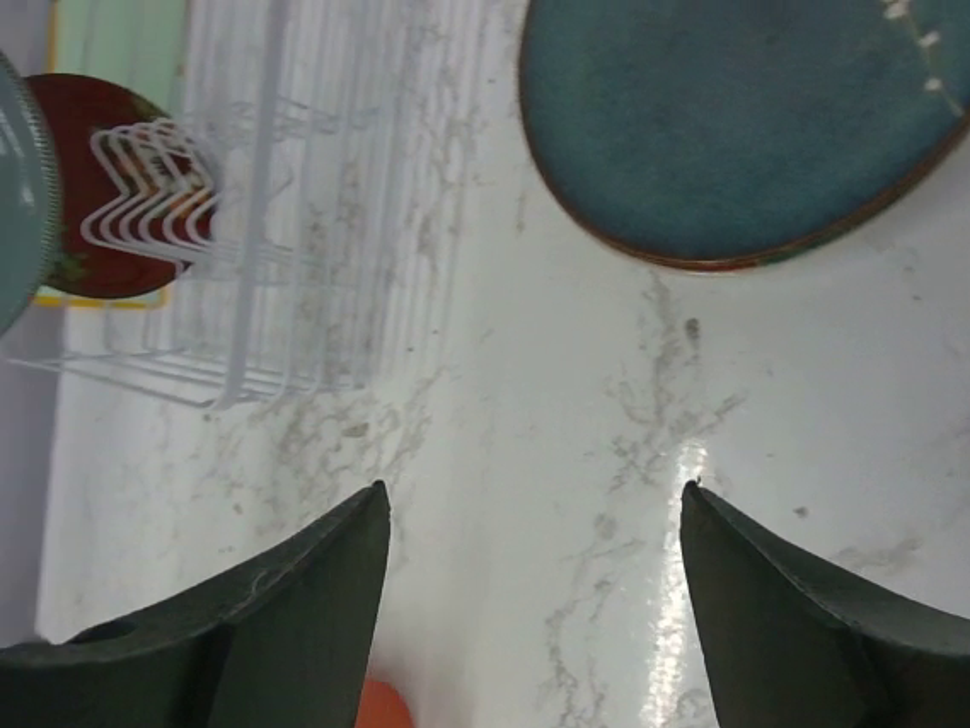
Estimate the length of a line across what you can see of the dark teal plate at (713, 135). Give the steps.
Actual span ≈ 18.3 cm
Edge pixels: (527, 134), (962, 134)
Apparent span = 962 - 527 = 435 px
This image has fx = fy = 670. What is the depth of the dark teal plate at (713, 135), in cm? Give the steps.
Distance from the camera = focal length * actual span / apparent span = 670 * 18.3 / 435 = 28.2 cm
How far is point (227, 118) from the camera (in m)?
0.54
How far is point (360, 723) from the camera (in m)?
0.37
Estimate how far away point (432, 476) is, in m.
0.41
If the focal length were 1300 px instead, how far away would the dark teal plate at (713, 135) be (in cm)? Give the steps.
Distance from the camera = focal length * actual span / apparent span = 1300 * 18.3 / 435 = 54.7 cm
